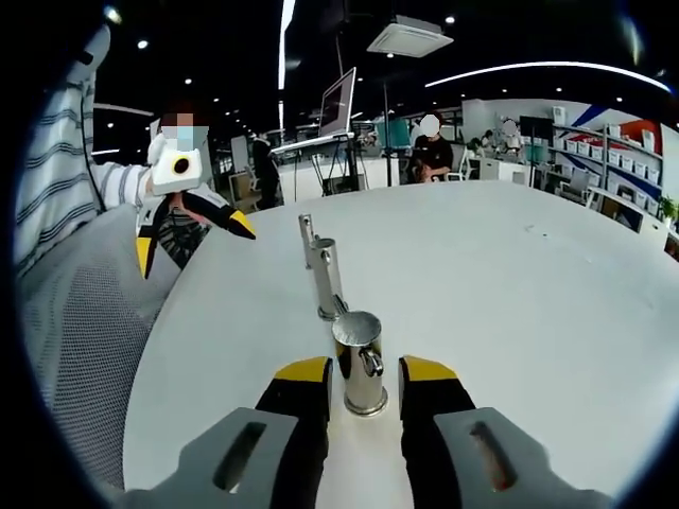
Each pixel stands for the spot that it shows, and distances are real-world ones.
[INFO] Euclidean point (371, 198)–point (491, 144): 480.0 cm
[INFO] point (371, 198) depth estimate: 54.2 cm
[INFO] distance to point (397, 122) minus distance to point (493, 379): 149.0 cm
[INFO] point (491, 144) range from camera: 365.5 cm
